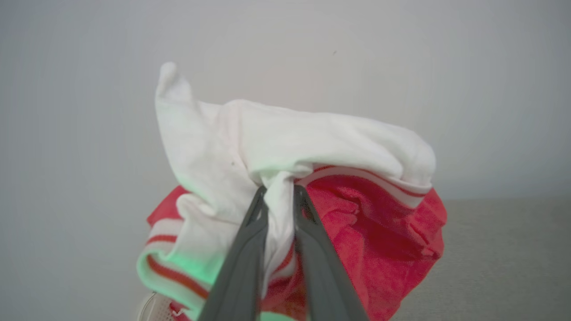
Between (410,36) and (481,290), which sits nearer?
(481,290)

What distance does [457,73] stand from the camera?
1.544 ft

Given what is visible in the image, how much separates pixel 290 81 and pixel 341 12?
170 millimetres

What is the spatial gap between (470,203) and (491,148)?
217mm

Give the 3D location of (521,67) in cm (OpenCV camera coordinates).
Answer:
(52.6, -19.4, 44.8)

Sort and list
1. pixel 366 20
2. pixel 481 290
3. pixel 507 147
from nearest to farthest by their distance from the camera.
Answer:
pixel 481 290 < pixel 366 20 < pixel 507 147

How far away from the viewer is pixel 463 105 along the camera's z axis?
1.672 feet

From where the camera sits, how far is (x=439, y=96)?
503 mm

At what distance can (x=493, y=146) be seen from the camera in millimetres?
561

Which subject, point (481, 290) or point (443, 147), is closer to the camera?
point (481, 290)

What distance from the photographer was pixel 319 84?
50.5 cm

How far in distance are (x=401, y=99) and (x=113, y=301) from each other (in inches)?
35.45

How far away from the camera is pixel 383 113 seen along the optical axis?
1.751 feet

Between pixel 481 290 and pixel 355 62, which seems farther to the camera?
pixel 355 62

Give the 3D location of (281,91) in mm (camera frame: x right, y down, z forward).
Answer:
(-6, -148, 510)

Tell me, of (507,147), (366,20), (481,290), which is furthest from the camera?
(507,147)

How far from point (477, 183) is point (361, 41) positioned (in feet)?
1.821

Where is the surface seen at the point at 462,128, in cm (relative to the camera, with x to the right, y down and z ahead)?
(45.6, -6.7, 54.1)

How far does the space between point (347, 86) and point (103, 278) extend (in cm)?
77.6

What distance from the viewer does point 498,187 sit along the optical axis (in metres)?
0.626

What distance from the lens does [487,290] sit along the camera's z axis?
1.066 ft

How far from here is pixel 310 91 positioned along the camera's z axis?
51.1cm

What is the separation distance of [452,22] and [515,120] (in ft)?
1.034
